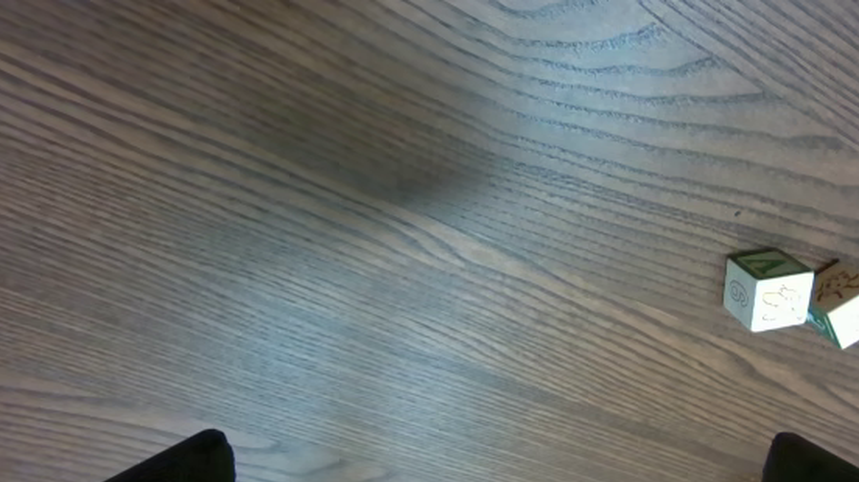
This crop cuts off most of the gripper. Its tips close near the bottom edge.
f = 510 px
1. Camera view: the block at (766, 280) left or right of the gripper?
Right, judging by the image.
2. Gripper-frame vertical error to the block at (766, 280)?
It's 3.5 centimetres down in the gripper's frame.
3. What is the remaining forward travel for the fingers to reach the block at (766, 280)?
Roughly 15.0 centimetres ahead of the tips.
